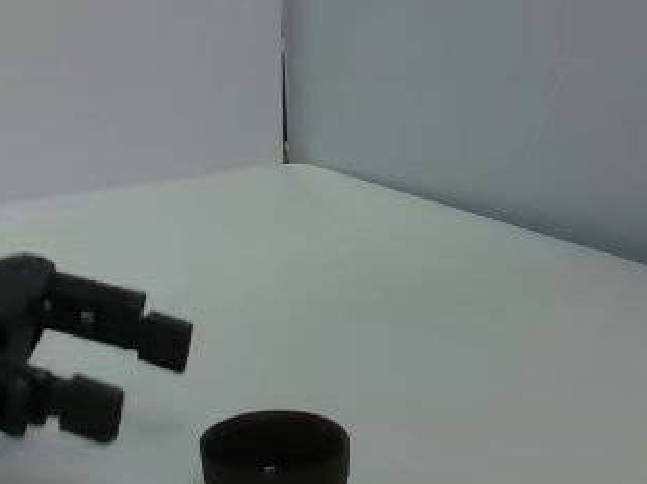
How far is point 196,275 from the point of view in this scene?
0.72m

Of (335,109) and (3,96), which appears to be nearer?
(3,96)

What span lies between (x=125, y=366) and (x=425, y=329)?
152 millimetres

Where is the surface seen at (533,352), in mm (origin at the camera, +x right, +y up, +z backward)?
(97, -52, -593)

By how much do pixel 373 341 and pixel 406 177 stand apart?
325 mm

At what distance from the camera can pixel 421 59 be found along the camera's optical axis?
2.882 feet

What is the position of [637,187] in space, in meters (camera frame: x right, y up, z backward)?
(0.180, 0.031, -0.746)

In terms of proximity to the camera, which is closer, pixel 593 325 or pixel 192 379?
pixel 192 379

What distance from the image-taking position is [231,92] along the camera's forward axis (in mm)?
974

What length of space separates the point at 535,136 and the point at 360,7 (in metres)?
0.19

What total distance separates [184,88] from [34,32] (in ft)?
0.41

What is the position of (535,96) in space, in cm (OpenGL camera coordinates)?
(13.1, 9.0, -79.7)

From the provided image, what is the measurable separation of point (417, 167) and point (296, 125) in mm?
145

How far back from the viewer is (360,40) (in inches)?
36.49

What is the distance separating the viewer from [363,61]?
3.049ft

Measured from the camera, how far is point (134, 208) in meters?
0.88

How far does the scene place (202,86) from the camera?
959 millimetres

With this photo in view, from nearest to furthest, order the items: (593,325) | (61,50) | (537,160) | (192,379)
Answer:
(192,379) → (593,325) → (537,160) → (61,50)

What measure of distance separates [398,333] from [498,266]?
13.3 centimetres

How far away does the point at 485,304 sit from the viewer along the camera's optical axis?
664 millimetres

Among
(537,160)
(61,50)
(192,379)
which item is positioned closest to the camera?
(192,379)

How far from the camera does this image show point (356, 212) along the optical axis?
0.86 metres
